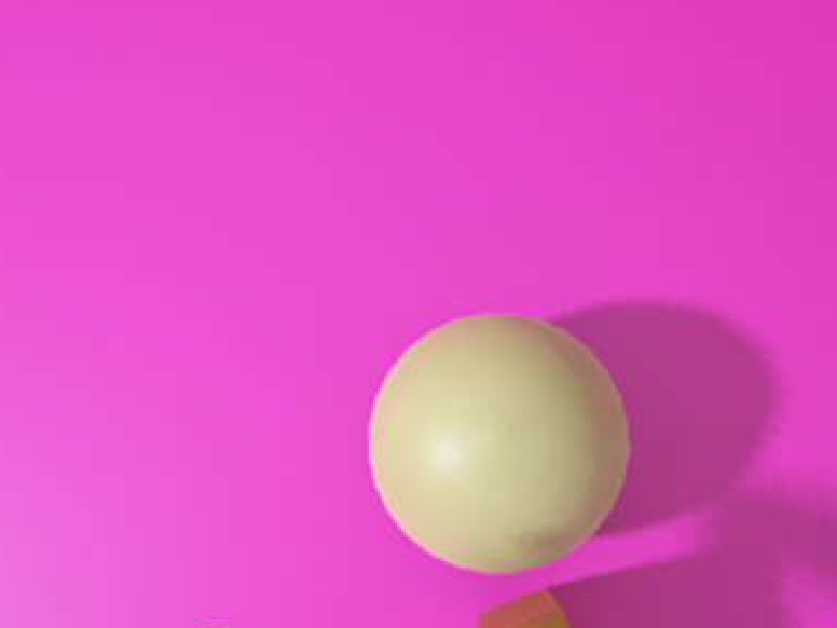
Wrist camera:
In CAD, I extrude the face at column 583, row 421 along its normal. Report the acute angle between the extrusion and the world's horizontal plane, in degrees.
54°
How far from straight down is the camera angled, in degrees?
12°
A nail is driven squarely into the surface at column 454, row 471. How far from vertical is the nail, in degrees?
24°
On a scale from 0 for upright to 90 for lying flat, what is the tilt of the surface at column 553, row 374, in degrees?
55°
